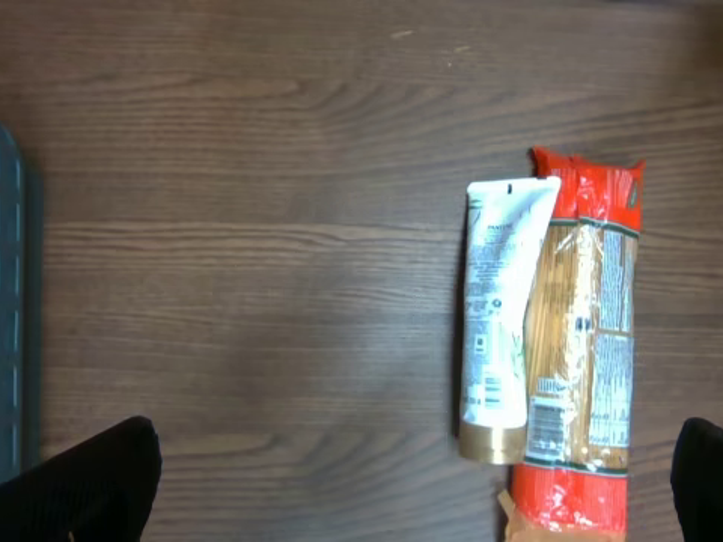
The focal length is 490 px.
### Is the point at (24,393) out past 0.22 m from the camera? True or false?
True

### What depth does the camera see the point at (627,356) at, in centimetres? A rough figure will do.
Roughly 35 cm

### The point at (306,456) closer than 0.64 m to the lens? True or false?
True

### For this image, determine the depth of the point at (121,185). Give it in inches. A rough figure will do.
Roughly 16 in

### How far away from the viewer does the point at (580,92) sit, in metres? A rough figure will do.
Roughly 0.41 m

